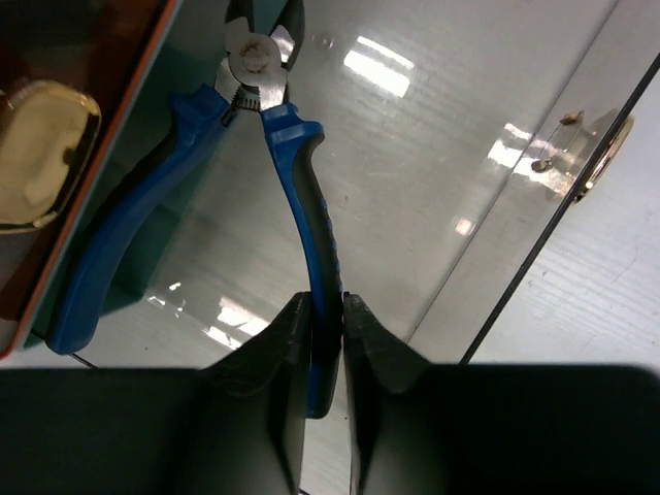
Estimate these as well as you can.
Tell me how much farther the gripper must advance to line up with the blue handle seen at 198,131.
The forward distance from the fingertips along the gripper's pointing direction to the blue handle seen at 198,131 is 2.9 cm.
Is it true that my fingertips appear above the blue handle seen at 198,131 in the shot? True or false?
False.
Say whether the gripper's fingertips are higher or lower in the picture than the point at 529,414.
The gripper's fingertips are higher in the picture.
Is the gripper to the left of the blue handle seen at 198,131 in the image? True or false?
False
